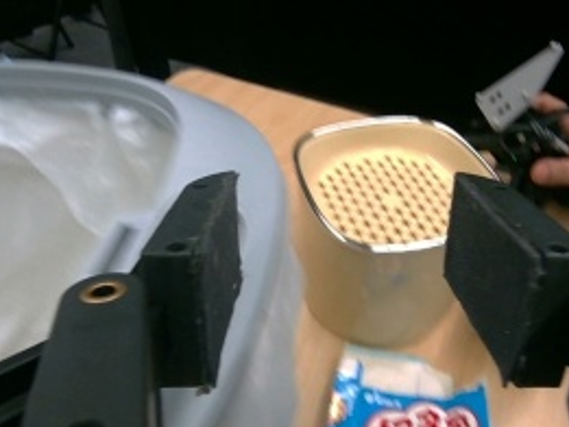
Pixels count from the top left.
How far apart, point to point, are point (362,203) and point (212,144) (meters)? It's about 0.212 m.
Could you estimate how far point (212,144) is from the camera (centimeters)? It's roughly 15.7 cm from the lens.
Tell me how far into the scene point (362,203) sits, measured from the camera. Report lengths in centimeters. The depth is 35.2 cm.
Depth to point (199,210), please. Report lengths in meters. Approximately 0.091 m.
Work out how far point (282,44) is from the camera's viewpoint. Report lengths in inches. It's roughly 48.9 in from the lens.
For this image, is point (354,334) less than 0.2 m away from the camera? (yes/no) no
